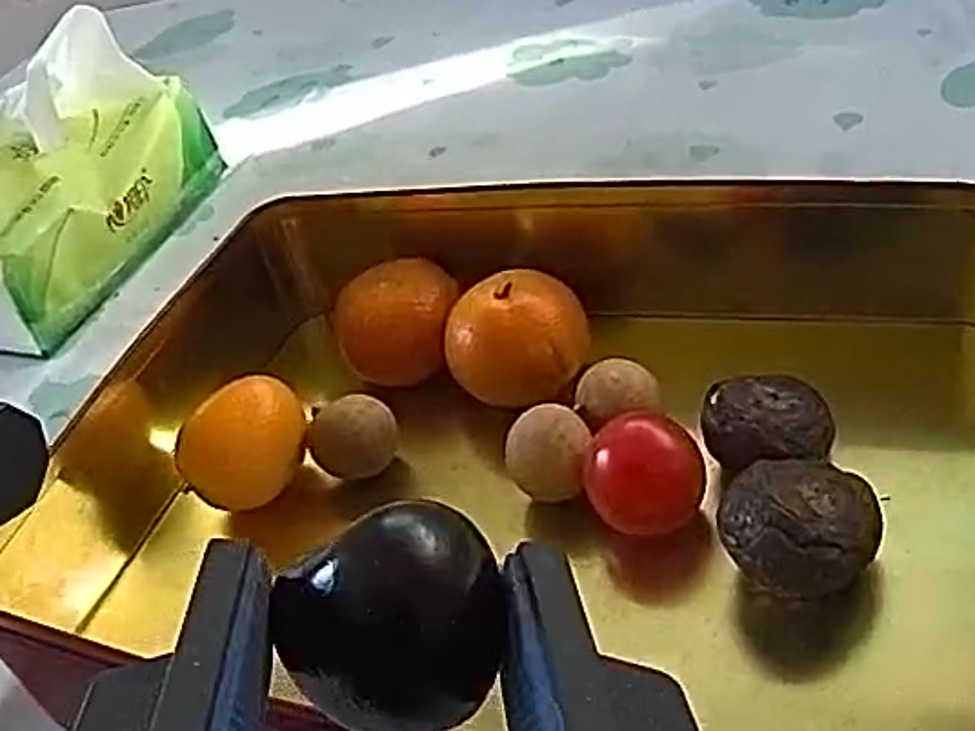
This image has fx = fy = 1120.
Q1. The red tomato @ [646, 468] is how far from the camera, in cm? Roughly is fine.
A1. 26cm.

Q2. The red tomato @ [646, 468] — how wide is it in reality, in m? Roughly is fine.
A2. 0.03m.

